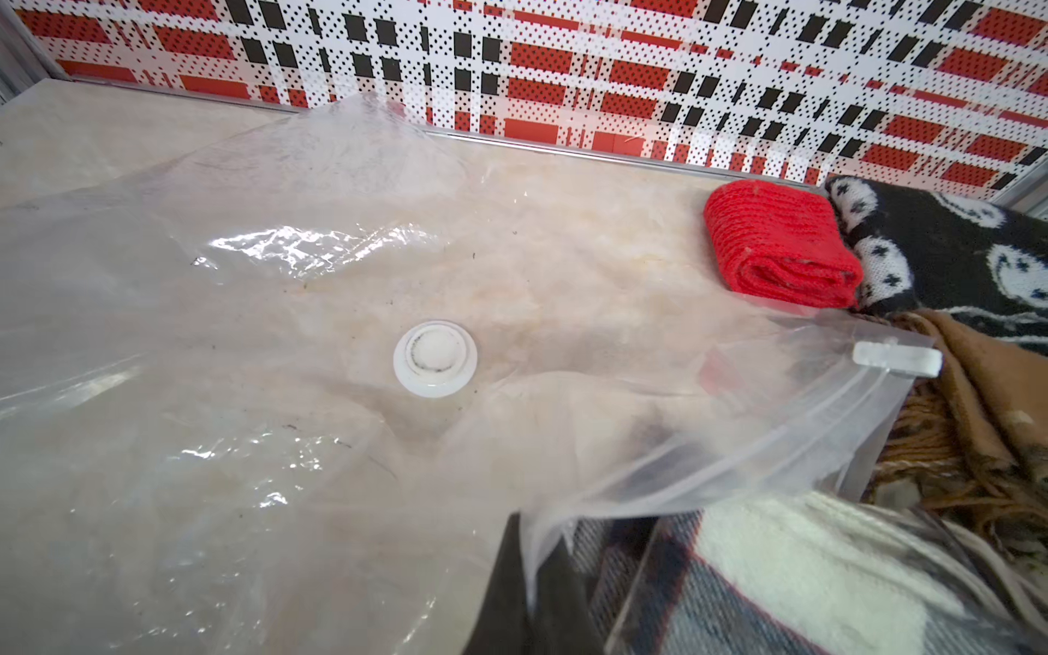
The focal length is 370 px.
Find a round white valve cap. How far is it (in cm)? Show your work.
Location: (434, 356)
Opposite edges: (393, 359), (476, 359)
Apparent span = 476 - 393 = 83 px
True span ≈ 5.6 cm
Distance = focal length × true span / apparent span = 370 × 5.6 / 83 = 25.0 cm
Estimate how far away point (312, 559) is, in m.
0.182
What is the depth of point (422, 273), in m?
0.293
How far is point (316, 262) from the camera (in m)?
0.283
